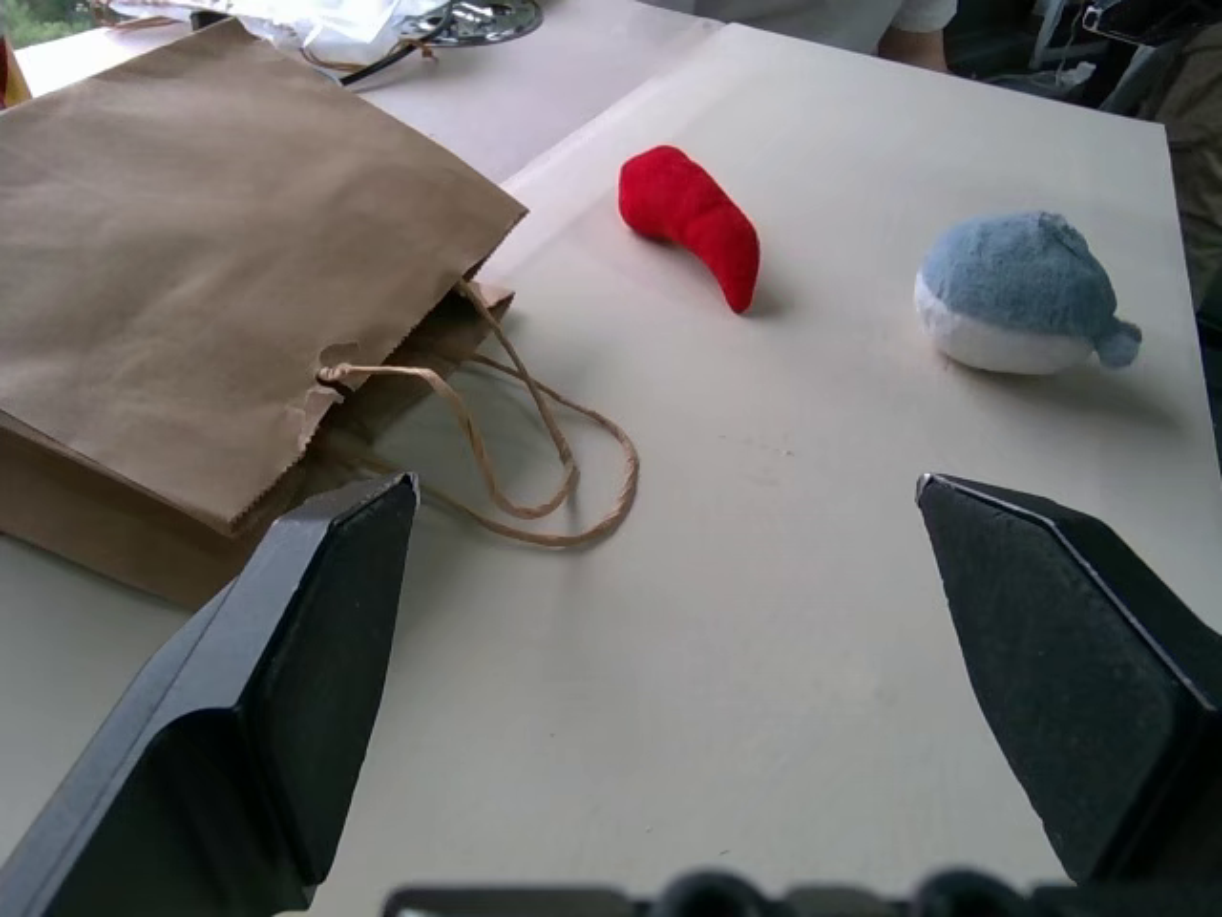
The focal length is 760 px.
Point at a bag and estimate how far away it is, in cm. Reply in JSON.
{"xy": [210, 249], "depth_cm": 25.4}
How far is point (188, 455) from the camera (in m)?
0.210
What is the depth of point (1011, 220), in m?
0.314
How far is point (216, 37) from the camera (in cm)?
32.3
